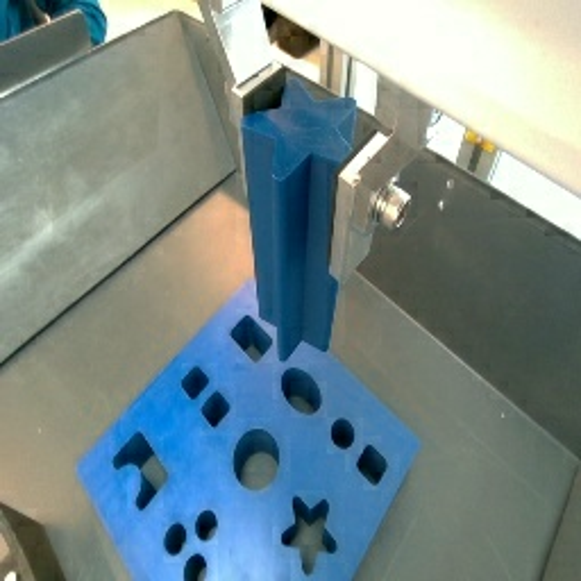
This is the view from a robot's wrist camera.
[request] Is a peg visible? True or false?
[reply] true
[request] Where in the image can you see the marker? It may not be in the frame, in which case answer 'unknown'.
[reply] unknown
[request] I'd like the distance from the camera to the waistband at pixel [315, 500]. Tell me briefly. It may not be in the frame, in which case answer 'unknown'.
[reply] unknown
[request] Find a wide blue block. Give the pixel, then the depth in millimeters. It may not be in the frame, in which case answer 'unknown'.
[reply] [216, 443], 331 millimetres
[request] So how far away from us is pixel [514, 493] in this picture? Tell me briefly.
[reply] The camera is separated from pixel [514, 493] by 351 millimetres.
